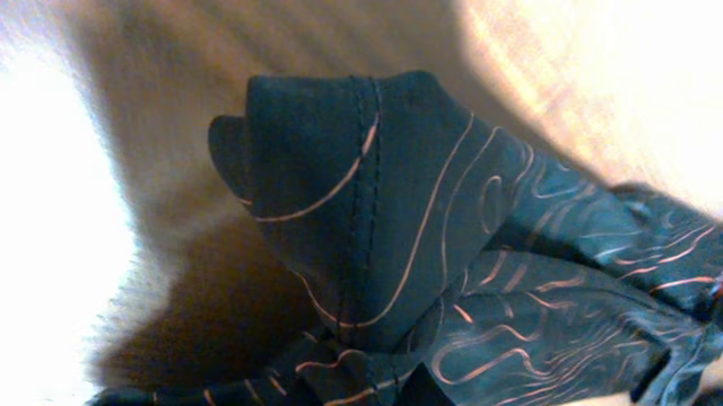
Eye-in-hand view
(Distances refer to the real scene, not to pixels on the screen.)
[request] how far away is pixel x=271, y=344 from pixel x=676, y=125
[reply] 27.5 cm
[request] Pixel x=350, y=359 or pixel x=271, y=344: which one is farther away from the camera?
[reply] pixel x=271, y=344
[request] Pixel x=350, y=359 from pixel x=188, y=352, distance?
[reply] 8.5 cm
